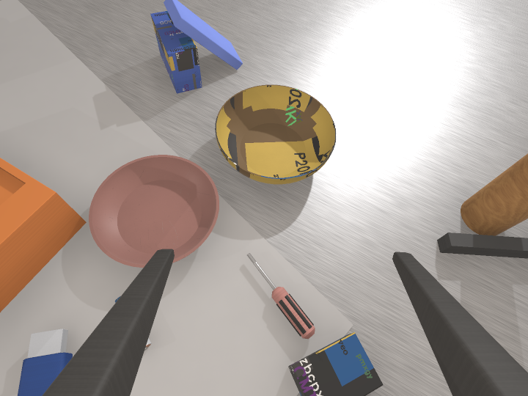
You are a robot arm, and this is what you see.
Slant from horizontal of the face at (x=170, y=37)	0°
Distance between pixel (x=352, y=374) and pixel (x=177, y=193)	21.1 centimetres
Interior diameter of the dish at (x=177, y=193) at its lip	10.5 centimetres
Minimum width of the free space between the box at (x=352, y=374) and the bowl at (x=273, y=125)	13.5 centimetres
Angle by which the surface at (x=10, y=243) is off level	90°
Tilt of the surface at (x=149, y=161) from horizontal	59°
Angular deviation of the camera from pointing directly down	29°
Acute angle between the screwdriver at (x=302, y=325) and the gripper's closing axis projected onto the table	52°
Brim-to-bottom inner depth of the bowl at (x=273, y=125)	3.3 centimetres
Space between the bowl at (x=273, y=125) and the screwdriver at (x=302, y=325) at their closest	6.6 centimetres
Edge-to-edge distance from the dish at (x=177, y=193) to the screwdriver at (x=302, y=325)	3.7 centimetres
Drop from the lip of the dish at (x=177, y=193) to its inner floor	1.7 centimetres
